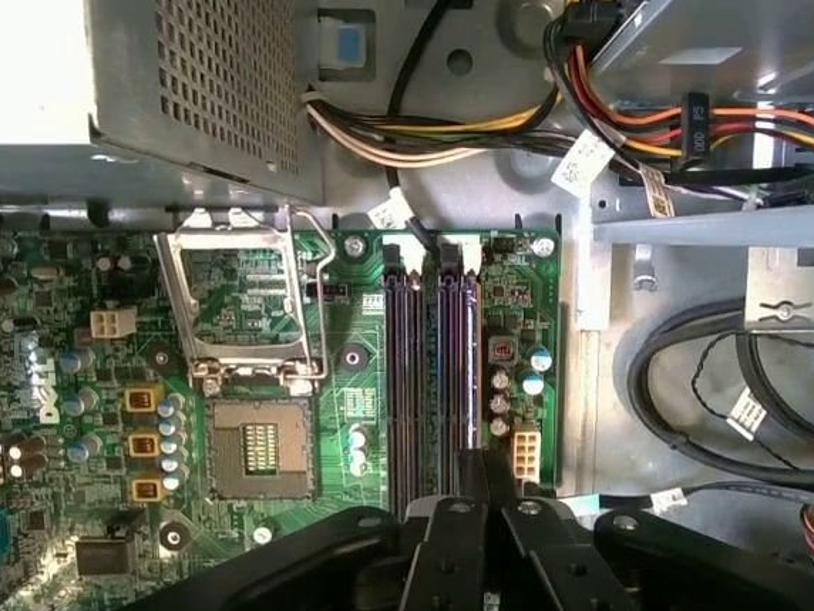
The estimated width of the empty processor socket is 4.0 cm.
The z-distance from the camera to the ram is 21.2 cm.
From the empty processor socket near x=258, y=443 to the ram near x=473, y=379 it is 9.0 cm.
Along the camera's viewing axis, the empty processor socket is 22.4 cm out.
